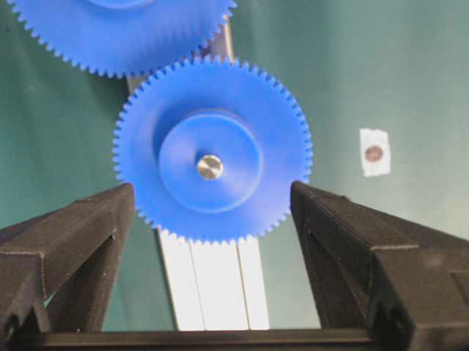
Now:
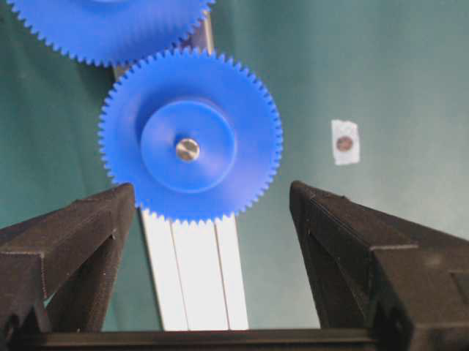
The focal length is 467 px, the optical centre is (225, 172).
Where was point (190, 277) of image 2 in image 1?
[211, 298]
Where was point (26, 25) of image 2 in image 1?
[33, 35]
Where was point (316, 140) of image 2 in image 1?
[344, 150]
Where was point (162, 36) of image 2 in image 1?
[180, 44]
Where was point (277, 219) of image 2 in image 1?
hidden
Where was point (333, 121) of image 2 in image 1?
[361, 130]
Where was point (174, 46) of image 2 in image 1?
[193, 55]
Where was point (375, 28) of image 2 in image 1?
[406, 30]
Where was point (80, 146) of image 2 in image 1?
[93, 162]
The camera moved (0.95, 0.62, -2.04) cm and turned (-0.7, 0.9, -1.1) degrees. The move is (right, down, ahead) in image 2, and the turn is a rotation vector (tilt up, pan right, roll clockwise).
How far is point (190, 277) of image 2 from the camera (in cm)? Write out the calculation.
In image 1: (211, 298)
Lens distortion: small
Without the rotation = (211, 298) rotated by (0.7, -0.9, 1.1) degrees = (201, 292)
Disparity in y = 292 − 277 = 15 px
Pixels from centre = 292 − 172 = 120 px
Depth = (focal length × move down − pixels from centre × move ahead) ÷ disparity = (467 × 0.62 − 120 × (-2.04)) ÷ 15 = (289.54 − (-244.8)) ÷ 15 = 534.34 ÷ 15 = 35.6 cm
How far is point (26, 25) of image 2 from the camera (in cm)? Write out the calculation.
In image 1: (33, 35)
Lens distortion: small
Without the rotation = (33, 35) rotated by (0.7, -0.9, 1.1) degrees = (26, 24)
Disparity in y = 24 − 25 = -1 px, too small to triangulate
Depth ≈ 26.9 cm
